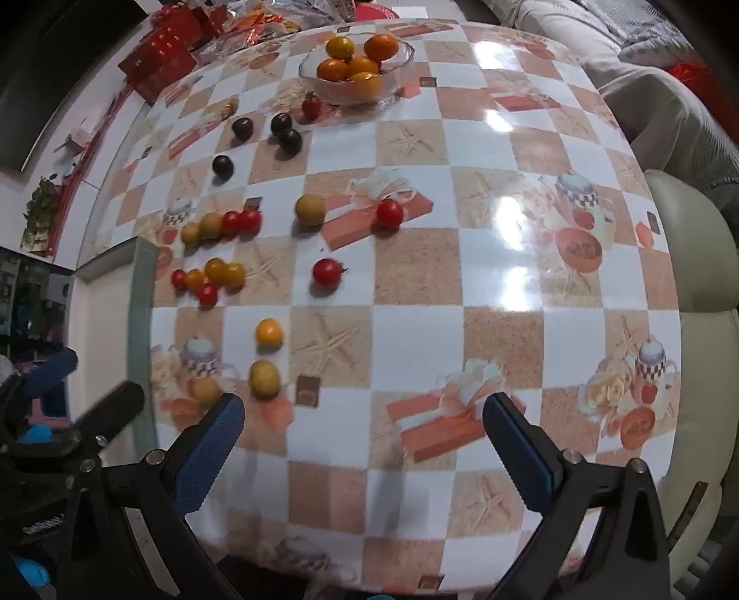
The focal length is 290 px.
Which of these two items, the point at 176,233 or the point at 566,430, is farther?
the point at 176,233

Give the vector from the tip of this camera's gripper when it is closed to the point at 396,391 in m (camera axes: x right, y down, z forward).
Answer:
(0.023, 0.019, 0.072)

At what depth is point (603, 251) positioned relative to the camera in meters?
0.185

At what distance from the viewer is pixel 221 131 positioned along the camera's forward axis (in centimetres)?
28.1

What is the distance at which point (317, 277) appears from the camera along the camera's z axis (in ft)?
0.681

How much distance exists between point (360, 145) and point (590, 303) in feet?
0.832

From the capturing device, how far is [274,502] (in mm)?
201

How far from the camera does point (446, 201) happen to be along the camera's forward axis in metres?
0.216

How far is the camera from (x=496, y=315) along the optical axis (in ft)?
0.645

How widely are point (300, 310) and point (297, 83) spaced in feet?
1.004

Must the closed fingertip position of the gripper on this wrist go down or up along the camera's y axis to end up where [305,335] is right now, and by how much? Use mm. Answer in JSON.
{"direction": "up", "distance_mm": 21}

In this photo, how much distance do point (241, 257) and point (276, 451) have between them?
174 millimetres

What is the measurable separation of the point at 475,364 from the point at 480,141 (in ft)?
0.682

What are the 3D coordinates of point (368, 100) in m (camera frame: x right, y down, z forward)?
(0.006, -0.222, 0.233)

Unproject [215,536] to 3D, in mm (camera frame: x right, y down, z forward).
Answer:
(-153, 229, 197)

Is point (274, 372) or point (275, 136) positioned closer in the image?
point (274, 372)

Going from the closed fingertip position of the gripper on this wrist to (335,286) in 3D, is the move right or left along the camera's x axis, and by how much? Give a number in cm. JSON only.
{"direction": "left", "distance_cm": 2.2}

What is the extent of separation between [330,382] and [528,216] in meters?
0.214

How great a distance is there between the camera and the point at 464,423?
7.45 inches

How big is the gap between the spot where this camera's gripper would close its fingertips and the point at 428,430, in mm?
93

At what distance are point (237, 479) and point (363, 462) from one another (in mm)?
122

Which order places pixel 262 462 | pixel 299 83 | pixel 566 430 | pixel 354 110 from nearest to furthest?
pixel 566 430, pixel 262 462, pixel 354 110, pixel 299 83

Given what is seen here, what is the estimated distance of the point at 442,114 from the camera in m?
0.230

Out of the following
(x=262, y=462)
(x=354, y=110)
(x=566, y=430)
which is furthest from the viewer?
(x=354, y=110)

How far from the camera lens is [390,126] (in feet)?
0.779

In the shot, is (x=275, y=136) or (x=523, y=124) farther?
(x=275, y=136)

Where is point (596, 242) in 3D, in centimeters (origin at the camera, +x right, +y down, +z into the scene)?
(21.3, -6.7, 18.7)
